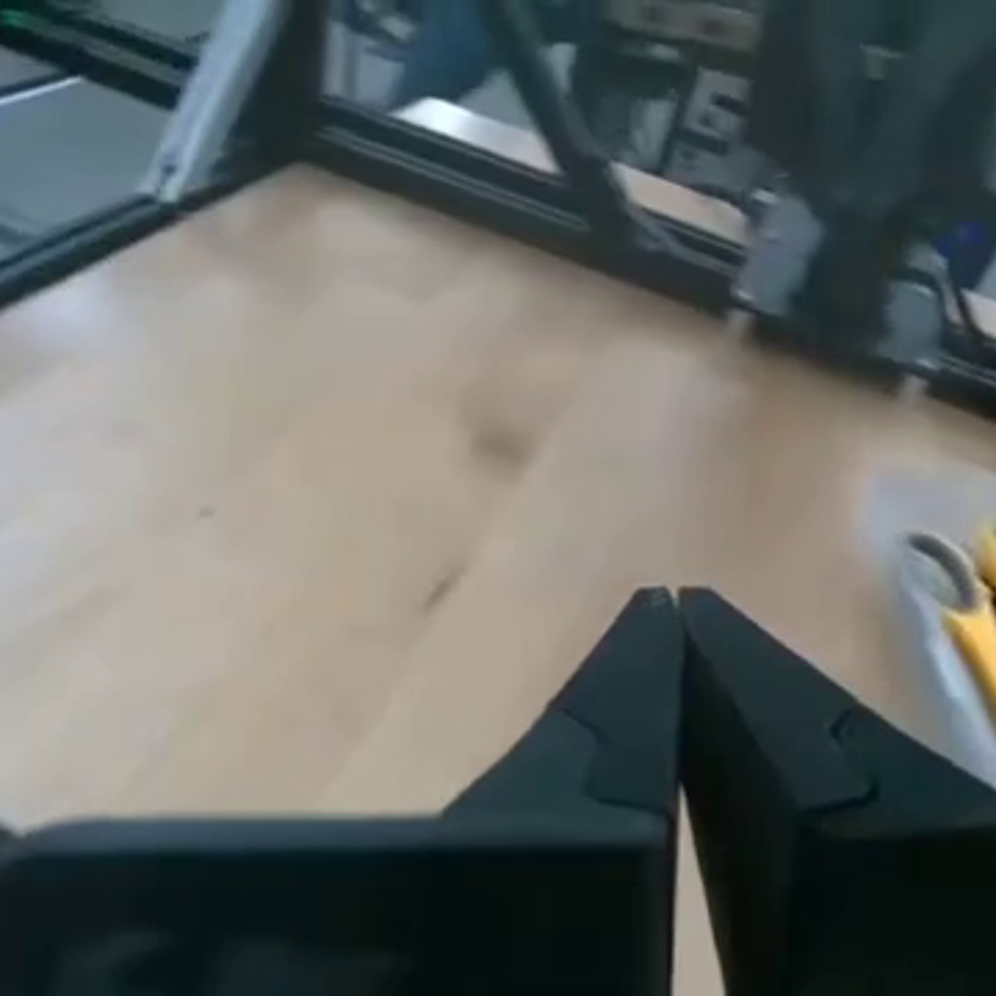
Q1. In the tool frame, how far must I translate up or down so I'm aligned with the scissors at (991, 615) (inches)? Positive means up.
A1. -4.4

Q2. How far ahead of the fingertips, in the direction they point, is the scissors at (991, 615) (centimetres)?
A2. 21.4

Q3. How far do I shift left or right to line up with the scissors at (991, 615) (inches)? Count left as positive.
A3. -5.7

